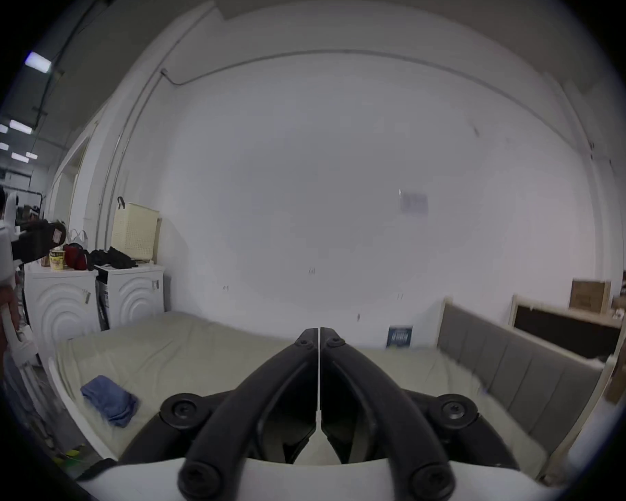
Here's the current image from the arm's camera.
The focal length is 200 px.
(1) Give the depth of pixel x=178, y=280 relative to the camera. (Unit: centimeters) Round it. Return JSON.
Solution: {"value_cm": 144}
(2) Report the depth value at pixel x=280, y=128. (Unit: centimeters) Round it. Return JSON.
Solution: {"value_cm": 137}
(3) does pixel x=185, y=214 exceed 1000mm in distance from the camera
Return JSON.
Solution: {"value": true}
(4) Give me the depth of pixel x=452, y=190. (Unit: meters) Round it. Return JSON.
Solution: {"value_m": 1.17}
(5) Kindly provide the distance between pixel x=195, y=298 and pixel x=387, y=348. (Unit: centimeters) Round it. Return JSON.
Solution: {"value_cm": 153}
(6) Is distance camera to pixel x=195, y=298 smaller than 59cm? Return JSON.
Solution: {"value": false}
